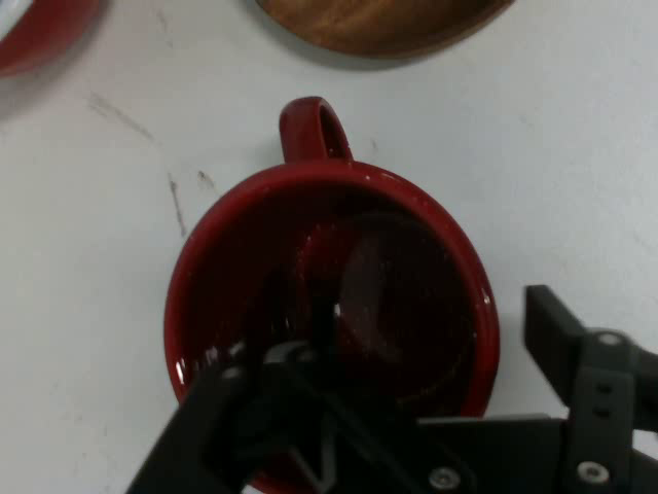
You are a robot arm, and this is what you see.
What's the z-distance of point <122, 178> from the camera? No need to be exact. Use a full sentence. Point <122, 178> has a depth from the camera of 29 cm.
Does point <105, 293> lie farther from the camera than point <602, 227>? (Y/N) Y
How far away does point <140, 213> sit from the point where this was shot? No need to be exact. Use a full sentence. Seen from the camera, point <140, 213> lies at a depth of 28 cm.
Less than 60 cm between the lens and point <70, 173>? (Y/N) Y
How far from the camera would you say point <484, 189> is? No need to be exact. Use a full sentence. Looking through the camera, point <484, 189> is about 25 cm away.
